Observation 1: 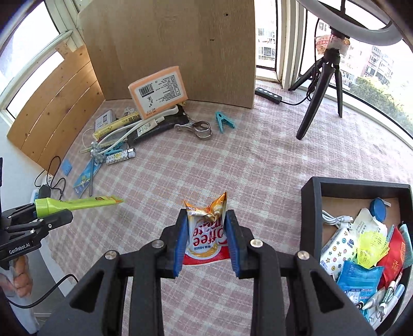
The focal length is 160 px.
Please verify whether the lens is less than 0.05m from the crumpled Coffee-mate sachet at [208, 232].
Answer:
No.
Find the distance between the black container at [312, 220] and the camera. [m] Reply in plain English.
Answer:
Roughly 0.167m.
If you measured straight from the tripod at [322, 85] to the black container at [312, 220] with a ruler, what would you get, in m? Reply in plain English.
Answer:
Approximately 0.222m.
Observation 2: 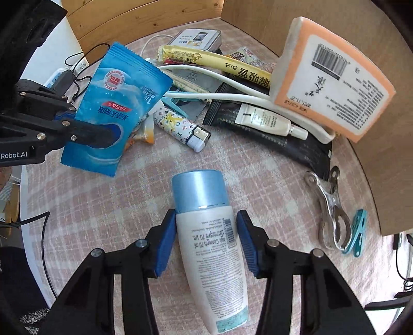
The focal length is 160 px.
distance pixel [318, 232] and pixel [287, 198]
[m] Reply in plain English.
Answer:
I get 0.051m.
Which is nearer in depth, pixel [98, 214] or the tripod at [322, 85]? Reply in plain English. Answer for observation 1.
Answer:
The tripod at [322, 85] is closer to the camera.
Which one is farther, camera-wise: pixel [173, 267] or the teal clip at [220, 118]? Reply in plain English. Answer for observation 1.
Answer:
Probably the teal clip at [220, 118].
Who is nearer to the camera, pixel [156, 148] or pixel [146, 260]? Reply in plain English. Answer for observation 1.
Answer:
Pixel [146, 260] is in front.
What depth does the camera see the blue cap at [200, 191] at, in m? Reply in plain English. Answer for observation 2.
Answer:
0.106m.
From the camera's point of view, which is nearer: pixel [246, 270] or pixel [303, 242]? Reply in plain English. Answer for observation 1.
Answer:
The nearer one is pixel [246, 270].
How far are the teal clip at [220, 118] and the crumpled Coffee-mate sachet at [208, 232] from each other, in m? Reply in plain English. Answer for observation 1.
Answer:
I'd say 0.250m.
